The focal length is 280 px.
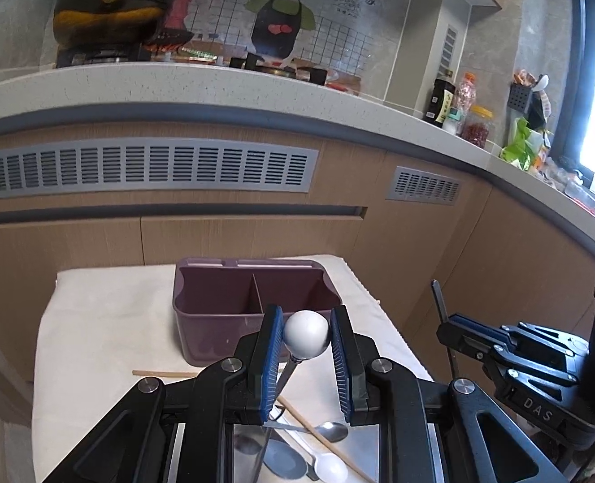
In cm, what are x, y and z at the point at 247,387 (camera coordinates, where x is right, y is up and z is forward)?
(-1.5, -4.2, 7.1)

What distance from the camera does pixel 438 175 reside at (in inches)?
23.98

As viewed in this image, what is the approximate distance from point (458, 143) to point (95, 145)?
0.716 m

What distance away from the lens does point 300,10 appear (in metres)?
0.717

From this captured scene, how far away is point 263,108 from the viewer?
0.352 metres

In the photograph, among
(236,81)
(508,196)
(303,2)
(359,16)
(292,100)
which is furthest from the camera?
(359,16)

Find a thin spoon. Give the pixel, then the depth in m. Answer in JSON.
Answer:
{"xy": [306, 334], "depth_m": 0.116}

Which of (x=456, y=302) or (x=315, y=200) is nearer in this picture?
(x=315, y=200)

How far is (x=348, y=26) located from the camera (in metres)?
0.805

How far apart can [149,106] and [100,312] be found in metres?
0.300

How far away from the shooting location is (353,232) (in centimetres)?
59.4

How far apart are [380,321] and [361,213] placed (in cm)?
24.2

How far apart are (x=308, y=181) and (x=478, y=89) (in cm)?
91.4

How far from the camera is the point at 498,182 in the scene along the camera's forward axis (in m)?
0.628

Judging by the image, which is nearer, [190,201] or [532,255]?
[190,201]

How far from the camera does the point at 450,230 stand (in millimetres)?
771

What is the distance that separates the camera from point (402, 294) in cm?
84.9

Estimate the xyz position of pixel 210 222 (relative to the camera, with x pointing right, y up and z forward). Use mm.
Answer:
(-147, 31, 446)
